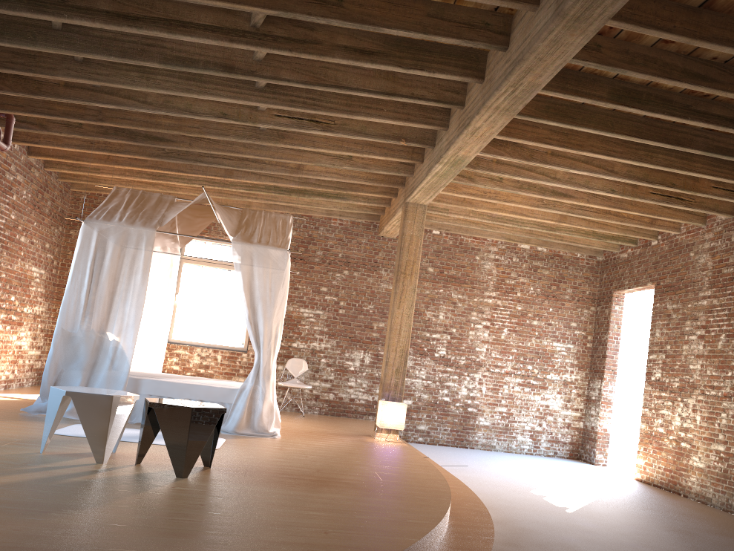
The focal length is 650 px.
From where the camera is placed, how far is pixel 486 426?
11176mm

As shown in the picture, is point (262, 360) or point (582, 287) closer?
point (262, 360)

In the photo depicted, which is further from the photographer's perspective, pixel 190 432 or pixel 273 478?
pixel 273 478

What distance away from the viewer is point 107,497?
3.71 metres

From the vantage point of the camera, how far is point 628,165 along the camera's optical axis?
297 inches

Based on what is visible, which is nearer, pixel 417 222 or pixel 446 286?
pixel 417 222

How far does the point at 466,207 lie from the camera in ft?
31.8

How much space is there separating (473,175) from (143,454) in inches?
214

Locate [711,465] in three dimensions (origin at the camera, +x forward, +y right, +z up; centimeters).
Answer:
(785, 434, -238)

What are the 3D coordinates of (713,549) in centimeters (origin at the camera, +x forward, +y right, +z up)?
(536, 302, -237)

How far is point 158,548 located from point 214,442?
6.88 feet

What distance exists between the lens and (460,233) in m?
11.5

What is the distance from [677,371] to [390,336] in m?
4.12

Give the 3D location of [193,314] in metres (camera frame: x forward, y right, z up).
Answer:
(10.87, -2.83, -0.65)

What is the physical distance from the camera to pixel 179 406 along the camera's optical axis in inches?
178

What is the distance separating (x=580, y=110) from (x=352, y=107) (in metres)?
2.18

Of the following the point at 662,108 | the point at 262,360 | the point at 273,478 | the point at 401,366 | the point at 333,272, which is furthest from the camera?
the point at 333,272

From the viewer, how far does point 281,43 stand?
5.34m

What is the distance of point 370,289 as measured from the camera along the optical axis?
36.7ft

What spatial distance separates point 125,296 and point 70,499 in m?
3.95

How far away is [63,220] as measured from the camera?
1057cm

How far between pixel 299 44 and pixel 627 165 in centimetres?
419

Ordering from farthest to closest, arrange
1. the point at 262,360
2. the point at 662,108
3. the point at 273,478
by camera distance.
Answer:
1. the point at 262,360
2. the point at 662,108
3. the point at 273,478
